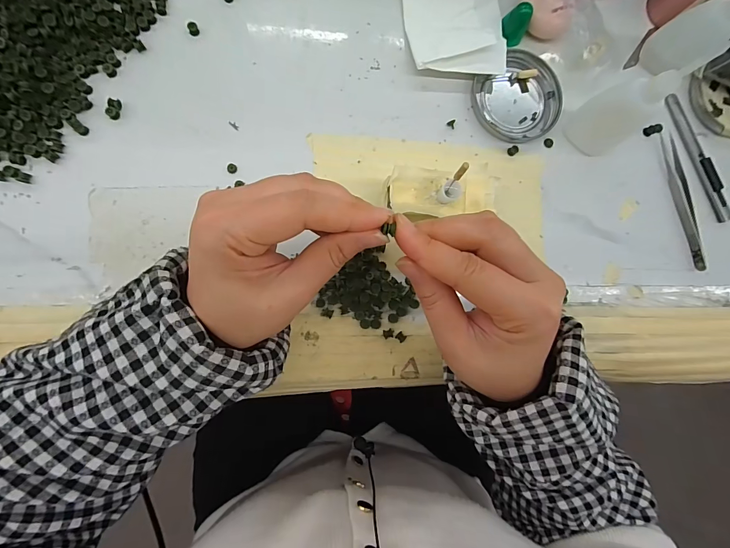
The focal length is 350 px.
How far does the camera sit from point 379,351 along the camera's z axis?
0.277m

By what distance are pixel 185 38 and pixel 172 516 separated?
19.97 inches

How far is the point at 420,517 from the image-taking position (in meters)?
0.224

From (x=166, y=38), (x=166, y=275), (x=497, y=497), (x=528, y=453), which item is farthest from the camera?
(x=497, y=497)

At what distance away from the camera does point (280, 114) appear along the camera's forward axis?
280 mm

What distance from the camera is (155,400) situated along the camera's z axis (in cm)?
18.7

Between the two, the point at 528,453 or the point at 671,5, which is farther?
the point at 671,5

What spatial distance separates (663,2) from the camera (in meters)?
0.325

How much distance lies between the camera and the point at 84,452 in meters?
0.190

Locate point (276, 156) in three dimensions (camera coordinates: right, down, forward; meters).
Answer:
(-0.070, -0.093, 0.276)

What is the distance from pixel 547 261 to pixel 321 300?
198 millimetres

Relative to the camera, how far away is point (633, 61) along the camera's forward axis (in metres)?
0.329

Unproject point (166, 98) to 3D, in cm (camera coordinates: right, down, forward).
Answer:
(-15.2, -13.5, 26.9)

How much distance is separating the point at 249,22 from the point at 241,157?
11.2 centimetres

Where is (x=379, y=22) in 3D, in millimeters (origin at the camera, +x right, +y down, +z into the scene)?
(12, -212, 295)

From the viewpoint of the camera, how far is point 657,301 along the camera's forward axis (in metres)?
0.312

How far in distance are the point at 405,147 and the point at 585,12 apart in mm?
201

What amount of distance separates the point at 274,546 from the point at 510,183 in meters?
0.311

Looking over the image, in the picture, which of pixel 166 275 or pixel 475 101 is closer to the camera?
pixel 166 275

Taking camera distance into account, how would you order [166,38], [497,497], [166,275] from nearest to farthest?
[166,275]
[166,38]
[497,497]

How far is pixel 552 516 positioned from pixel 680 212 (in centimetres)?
28.7

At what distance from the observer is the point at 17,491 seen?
0.596ft

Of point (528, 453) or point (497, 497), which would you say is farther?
point (497, 497)
